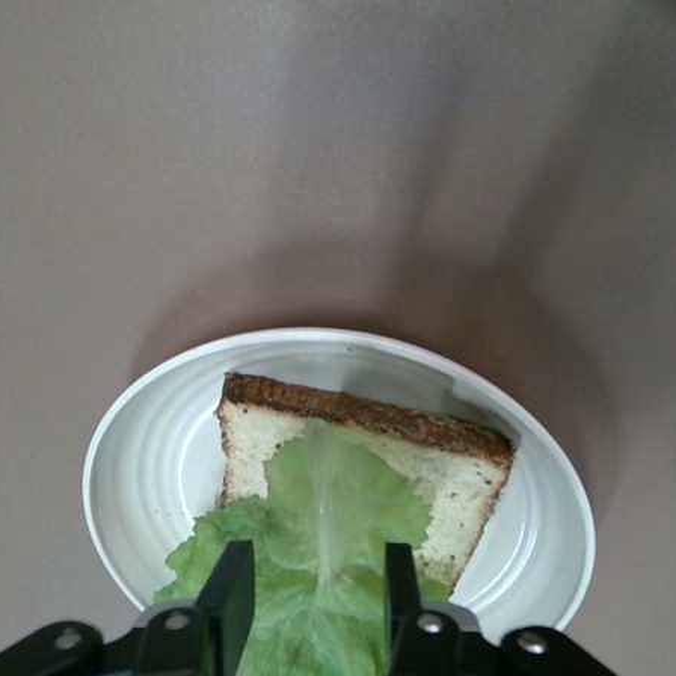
Must the end effector translate rightward to align with the bread slice at pixel x=381, y=453?
A) Yes
B) No
A)

up/down in my cam frame to face the bread slice at pixel x=381, y=453
A) up
B) down
A)

how far forward along the gripper's pointing direction is the bread slice at pixel x=381, y=453 relative to the finger tips
A) 18 centimeters
B) 9 centimeters
C) 5 centimeters
D) 34 centimeters
C)

